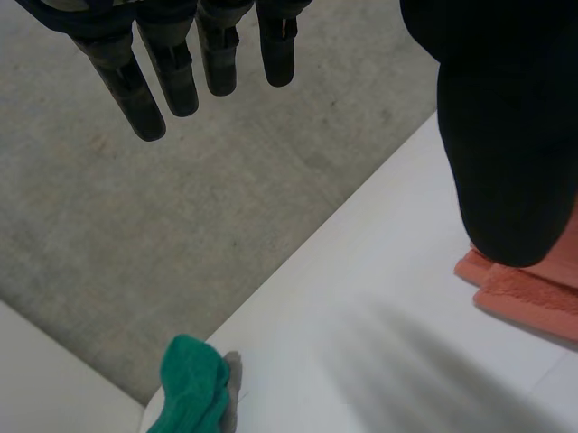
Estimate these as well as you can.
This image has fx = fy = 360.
Judging from the image, how far is the surface at x=461, y=253 from the surface at x=240, y=299 (cm)? -> 48.4
The surface at x=10, y=318 is it farther from camera than the surface at x=305, y=306? Yes or no? -> yes
If I'm looking through this camera, how far away is the surface at x=205, y=379 (cm)? -> 42.5
Seen from the camera, which is farther off, the surface at x=461, y=253 or the surface at x=208, y=162? -> surface at x=208, y=162
What's the z-distance of the surface at x=240, y=299 from the camera (cm)? -> 73.5
Report the depth value at the surface at x=232, y=294. I need it in cm. -> 73.0
